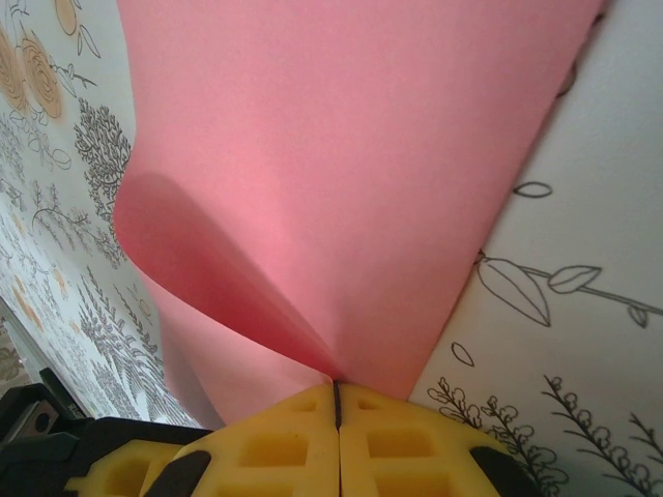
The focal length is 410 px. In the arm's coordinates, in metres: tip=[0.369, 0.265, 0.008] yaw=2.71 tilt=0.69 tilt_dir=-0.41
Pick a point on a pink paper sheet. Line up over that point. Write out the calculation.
Pink paper sheet: pixel (329, 149)
Going straight down, the gripper lands at: (342, 399)
Gap right in the picture ≈ 0.001 m
Gap up in the picture ≈ 0.059 m
Picture right, in the arm's axes = (cos(yaw), sin(yaw)) = (cos(2.71), sin(2.71)) = (-0.908, 0.418)
Picture up, in the arm's axes = (-sin(yaw), cos(yaw)) = (-0.418, -0.908)
Move = gap right × picture right + gap up × picture up = 0.001 × (-0.908, 0.418) + 0.059 × (-0.418, -0.908) = (-0.026, -0.053) m
Target = tip + move = (0.369, 0.265) + (-0.026, -0.053) = (0.343, 0.212) m
Distance to move = √((-0.026)² + (-0.053)²) = 0.059 m
Already lined up (within 0.02 m)? 0.059 ≥ 0.02, so no
